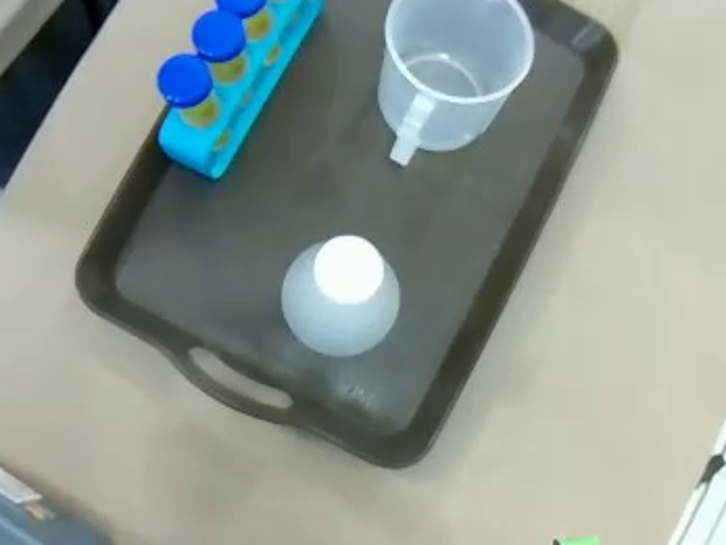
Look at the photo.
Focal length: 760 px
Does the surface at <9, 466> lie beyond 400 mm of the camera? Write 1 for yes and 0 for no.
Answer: 1
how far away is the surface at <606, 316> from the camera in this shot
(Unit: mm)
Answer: 574 mm
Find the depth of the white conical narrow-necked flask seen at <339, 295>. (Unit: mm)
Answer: 418 mm
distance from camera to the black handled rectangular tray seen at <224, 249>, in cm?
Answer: 55.9 cm
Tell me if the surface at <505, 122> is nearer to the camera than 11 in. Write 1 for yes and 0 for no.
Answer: 0
